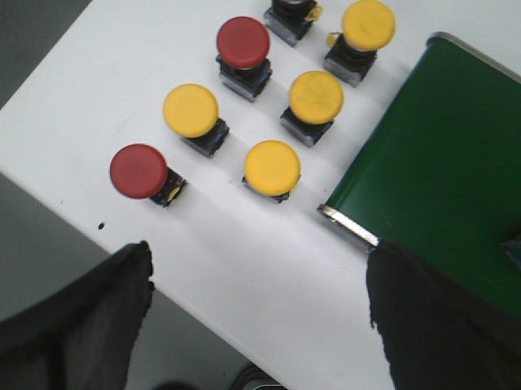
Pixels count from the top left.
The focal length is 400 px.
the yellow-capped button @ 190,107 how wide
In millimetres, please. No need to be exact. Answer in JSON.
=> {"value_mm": 37}
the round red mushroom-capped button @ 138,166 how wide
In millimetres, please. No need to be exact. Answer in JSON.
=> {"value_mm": 36}
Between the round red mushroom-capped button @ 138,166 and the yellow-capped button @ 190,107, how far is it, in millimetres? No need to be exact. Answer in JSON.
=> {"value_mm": 53}
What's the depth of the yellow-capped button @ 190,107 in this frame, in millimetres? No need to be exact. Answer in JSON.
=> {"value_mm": 273}
